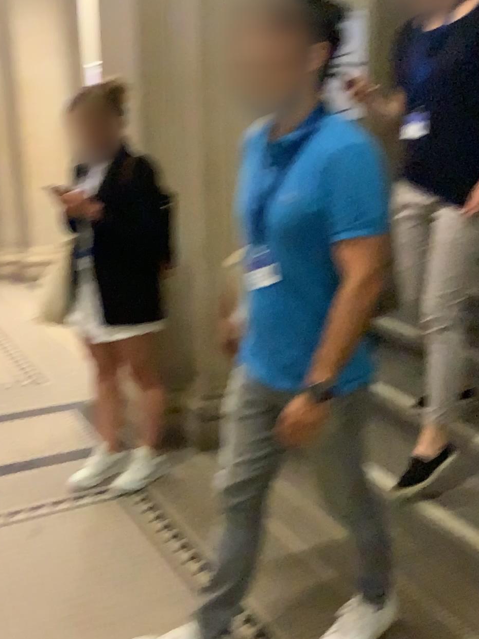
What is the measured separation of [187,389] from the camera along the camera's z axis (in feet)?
11.0

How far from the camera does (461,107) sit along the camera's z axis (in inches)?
106

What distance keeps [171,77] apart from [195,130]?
0.28 m

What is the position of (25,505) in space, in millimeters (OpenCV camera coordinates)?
(-805, 701, 3099)

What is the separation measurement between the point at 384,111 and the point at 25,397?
8.02 feet

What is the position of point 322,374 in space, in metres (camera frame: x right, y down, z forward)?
(0.19, 0.13, 1.89)

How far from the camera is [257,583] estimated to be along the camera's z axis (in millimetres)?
2488

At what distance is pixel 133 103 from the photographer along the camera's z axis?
356cm

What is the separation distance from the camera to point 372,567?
2340 mm

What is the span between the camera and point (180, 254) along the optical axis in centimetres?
334

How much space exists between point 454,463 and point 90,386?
7.02 feet

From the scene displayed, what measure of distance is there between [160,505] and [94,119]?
142cm

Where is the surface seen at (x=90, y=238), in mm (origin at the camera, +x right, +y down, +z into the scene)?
(-528, -285, 2967)

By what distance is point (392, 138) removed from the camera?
273 centimetres

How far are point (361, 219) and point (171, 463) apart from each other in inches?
73.1

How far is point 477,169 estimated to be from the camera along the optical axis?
2755 millimetres

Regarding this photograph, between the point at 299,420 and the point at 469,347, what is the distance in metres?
1.70

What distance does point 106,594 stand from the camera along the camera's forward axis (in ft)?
8.26
